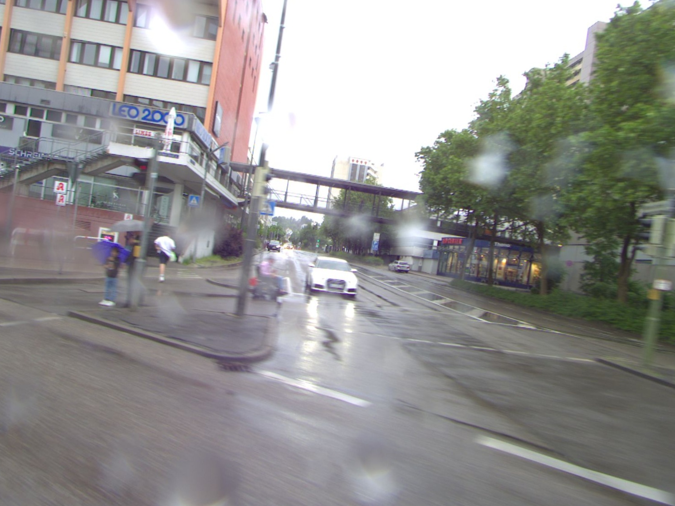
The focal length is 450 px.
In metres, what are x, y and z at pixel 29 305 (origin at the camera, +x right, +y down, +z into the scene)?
(-6.14, 1.00, 8.54)

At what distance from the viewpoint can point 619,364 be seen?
9.56 metres

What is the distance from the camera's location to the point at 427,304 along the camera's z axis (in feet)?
64.0

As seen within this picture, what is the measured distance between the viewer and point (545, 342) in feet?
40.5

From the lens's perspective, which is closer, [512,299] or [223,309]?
[223,309]

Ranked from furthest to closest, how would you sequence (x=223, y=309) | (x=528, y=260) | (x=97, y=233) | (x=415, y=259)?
(x=415, y=259) → (x=528, y=260) → (x=97, y=233) → (x=223, y=309)

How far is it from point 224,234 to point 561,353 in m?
25.6

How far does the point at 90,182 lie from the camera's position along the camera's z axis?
3089 cm

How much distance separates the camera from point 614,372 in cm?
910

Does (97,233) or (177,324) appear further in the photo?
(97,233)

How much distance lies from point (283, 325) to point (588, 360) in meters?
6.69

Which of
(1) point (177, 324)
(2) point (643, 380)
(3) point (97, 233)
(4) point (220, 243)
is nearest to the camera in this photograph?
(1) point (177, 324)

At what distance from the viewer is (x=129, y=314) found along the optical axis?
8189mm

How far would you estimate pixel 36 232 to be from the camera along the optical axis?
811 inches

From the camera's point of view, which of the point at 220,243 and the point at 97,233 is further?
the point at 220,243

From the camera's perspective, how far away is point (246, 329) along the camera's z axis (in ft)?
26.5

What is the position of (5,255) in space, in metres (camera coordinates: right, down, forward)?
(-13.71, 0.11, 17.67)

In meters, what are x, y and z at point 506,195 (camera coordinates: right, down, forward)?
(10.84, -3.56, 29.70)

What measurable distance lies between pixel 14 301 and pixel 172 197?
23.8 m

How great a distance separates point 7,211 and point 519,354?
2275 centimetres

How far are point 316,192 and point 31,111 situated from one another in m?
27.4

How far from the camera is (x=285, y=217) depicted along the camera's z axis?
719 inches

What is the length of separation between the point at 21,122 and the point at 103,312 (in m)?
30.2
